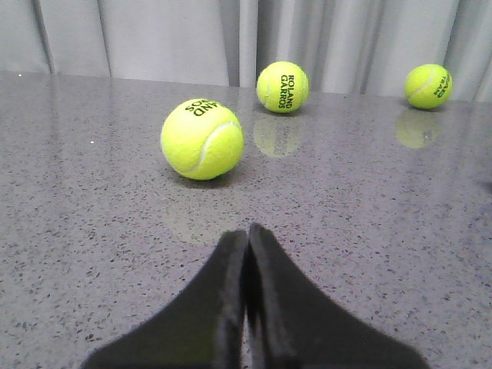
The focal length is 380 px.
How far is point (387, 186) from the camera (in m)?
0.338
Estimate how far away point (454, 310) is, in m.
0.208
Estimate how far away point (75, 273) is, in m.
0.217
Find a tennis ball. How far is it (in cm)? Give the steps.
Position in the image: (202, 137)
Opposite edges: (165, 156), (238, 120)
Apparent size = √((238 - 165)² + (156 - 120)²) = 81 px
True size ≈ 6.6 cm
Distance = focal length · true size / apparent size = 380 · 6.6 / 81 = 31.0 cm
